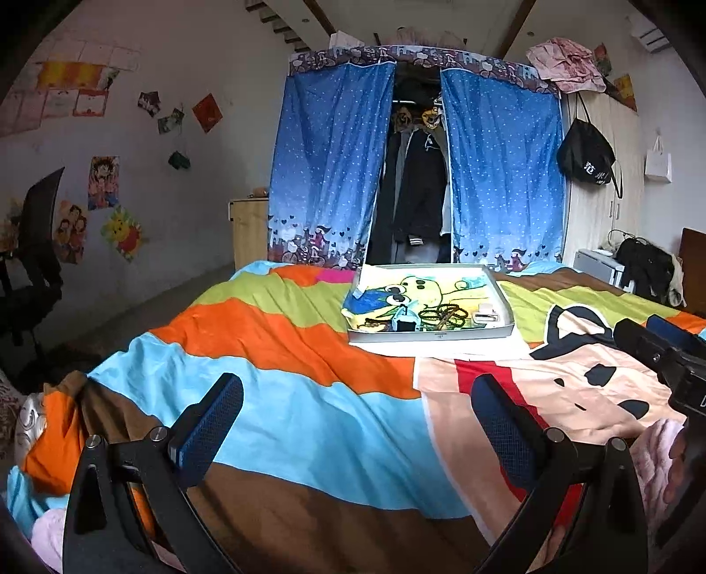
The distance between the camera and pixel (255, 451) comes out to 0.8ft.
In camera coordinates, pixel (329, 337) has a depth of 1.8ft.
Pixel (276, 234) appears at a camera distance of 4.7ft.
Out of pixel (282, 203) and pixel (189, 209), the one further from the camera is pixel (189, 209).
For pixel (367, 199) versus pixel (253, 206), closer to the camera is pixel (367, 199).
From pixel (189, 209) to pixel (282, 203) it is 4.0ft.
The Euclidean distance from pixel (367, 199) to pixel (255, 451) measures 4.0ft.
The actual distance between pixel (329, 337) and pixel (253, 206) is close to 4.6ft.
